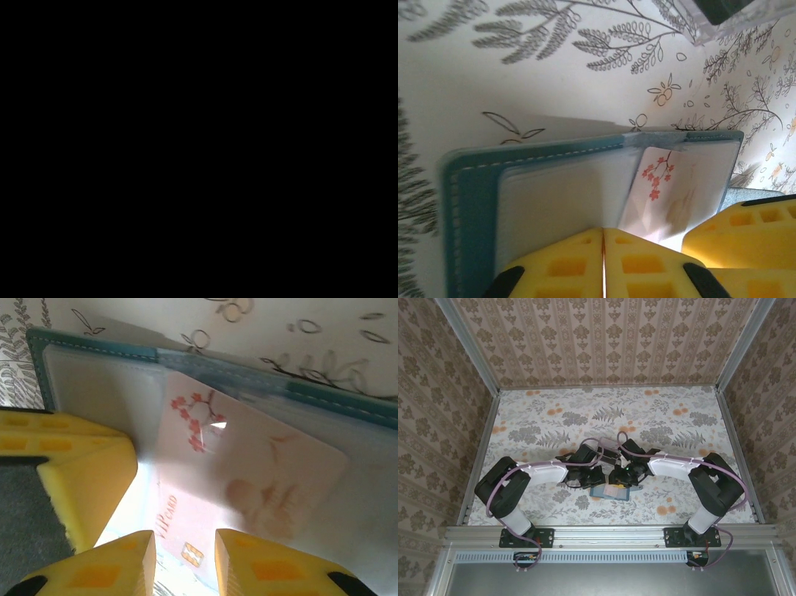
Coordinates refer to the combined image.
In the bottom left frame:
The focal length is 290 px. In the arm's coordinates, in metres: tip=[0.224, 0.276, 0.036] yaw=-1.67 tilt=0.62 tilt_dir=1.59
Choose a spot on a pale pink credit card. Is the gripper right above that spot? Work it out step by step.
Pale pink credit card: at (253, 455)
Spot straight below the gripper: (216, 505)
Gap right in the image ≈ 0.011 m
Gap up in the image ≈ 0.026 m
Image right, in the arm's axes = (cos(yaw), sin(yaw)) = (cos(-1.67), sin(-1.67)) = (-0.099, -0.995)
Image up, in the arm's axes = (-sin(yaw), cos(yaw)) = (0.995, -0.099)
Move = gap right × image right + gap up × image up = 0.011 × (-0.099, -0.995) + 0.026 × (0.995, -0.099) = (0.025, -0.014) m
Target = tip + move = (0.224, 0.276) + (0.025, -0.014) = (0.249, 0.262) m
Length of the move = √(0.025² + (-0.014)²) = 0.029 m
Lined up (within 0.02 m)? 0.029 ≥ 0.02, so no
